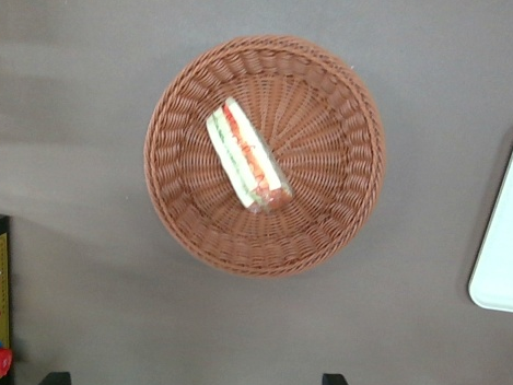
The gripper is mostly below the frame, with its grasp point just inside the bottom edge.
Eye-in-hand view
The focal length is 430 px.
In the camera on the hand, the basket weave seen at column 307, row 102 is how much up or down from the gripper center line?
(A) up 17 cm (B) down 17 cm
Answer:
A
Advance the TCP 20 cm along its approach direction: would it remain short of the basket weave?
(A) Yes (B) No
Answer:
A
I need to line up with the basket weave. How far sideways?
(A) left 11 cm (B) right 11 cm
Answer:
B
